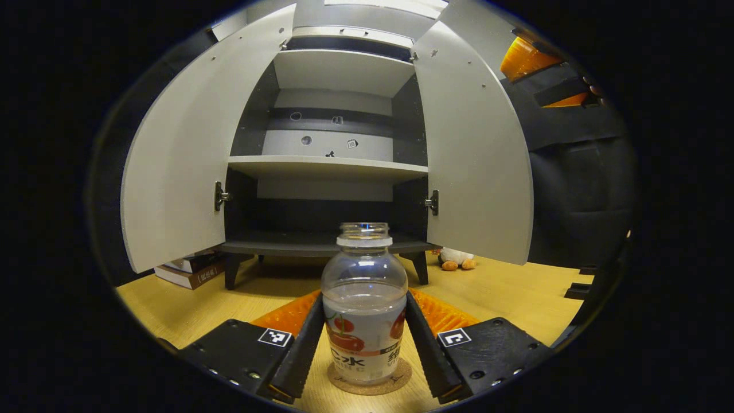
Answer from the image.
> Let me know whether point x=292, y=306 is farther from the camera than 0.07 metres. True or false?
True.
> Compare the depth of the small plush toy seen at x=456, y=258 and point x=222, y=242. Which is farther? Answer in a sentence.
Of the two, the small plush toy seen at x=456, y=258 and point x=222, y=242, the farther is the small plush toy seen at x=456, y=258.
